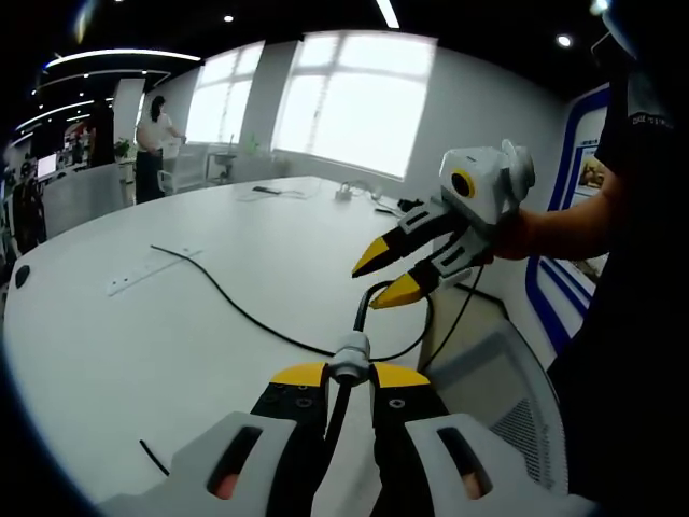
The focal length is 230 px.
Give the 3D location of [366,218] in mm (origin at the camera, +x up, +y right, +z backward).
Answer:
(223, 91, -1151)

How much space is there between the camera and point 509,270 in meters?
2.072

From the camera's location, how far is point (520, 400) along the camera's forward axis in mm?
175

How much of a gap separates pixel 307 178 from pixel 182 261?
1.720 meters

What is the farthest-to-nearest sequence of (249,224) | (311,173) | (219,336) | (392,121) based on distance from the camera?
(311,173), (392,121), (249,224), (219,336)

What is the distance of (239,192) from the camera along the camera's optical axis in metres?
1.108

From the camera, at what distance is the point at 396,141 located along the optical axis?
2071 millimetres

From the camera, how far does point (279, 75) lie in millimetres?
2208

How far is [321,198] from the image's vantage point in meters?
1.313

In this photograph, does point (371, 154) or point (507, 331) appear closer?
point (507, 331)

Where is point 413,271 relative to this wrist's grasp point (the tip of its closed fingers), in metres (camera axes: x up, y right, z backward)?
(0.049, 0.057, -0.091)

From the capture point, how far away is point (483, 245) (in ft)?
0.610

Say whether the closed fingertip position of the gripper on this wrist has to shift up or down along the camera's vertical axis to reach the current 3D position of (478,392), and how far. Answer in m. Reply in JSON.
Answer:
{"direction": "down", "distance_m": 0.125}

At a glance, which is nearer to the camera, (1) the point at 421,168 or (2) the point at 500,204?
(2) the point at 500,204

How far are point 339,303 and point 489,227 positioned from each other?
0.358 m

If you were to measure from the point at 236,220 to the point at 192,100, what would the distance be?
15.147 ft

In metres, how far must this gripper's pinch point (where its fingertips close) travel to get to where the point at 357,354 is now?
0.008

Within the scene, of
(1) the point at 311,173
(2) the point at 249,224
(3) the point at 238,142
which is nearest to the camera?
(2) the point at 249,224

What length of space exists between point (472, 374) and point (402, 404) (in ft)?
0.939

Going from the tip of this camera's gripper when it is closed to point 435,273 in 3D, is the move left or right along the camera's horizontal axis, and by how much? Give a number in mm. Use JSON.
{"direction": "right", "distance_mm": 76}

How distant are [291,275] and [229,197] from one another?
0.735 metres

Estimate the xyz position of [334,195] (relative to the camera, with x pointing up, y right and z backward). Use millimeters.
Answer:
(450, -98, -1503)

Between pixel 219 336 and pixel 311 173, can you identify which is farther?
pixel 311 173

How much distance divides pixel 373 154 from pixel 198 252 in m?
2.140

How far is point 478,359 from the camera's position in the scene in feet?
0.913

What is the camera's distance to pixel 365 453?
207 millimetres

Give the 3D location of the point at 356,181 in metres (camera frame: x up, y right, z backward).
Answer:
(0.848, 0.087, -2.308)
